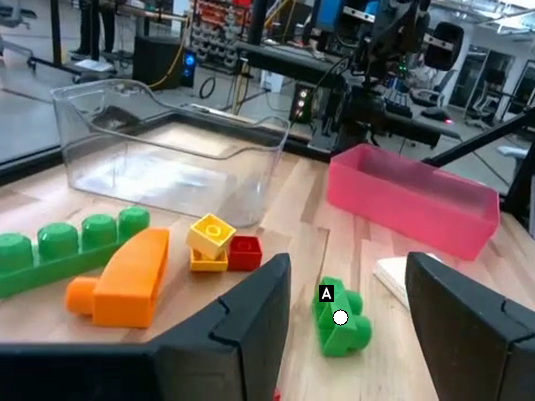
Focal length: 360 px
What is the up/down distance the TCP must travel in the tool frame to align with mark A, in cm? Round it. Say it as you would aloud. Thirteen centimetres down.
